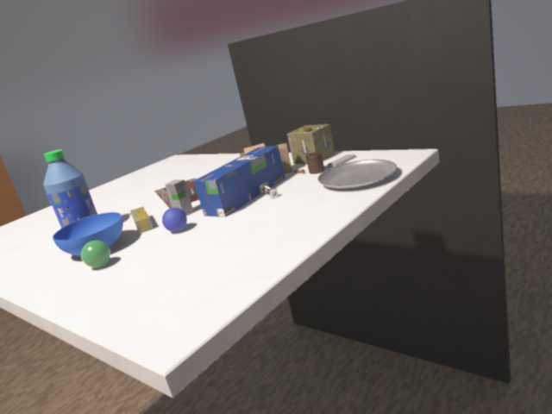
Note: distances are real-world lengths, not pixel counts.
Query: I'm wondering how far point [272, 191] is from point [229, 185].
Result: 3.3 in
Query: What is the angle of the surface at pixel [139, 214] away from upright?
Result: 90°
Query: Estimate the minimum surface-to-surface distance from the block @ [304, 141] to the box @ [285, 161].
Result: 1.0 in
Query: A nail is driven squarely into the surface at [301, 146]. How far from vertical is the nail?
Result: 90°
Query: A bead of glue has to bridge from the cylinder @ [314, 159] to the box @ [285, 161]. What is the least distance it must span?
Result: 1.7 in
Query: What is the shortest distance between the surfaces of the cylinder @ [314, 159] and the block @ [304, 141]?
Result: 1.5 in
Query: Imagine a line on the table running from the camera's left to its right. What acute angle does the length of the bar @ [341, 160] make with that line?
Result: 40°
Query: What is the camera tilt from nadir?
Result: 70°
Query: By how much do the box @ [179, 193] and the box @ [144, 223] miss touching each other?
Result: 1.8 in
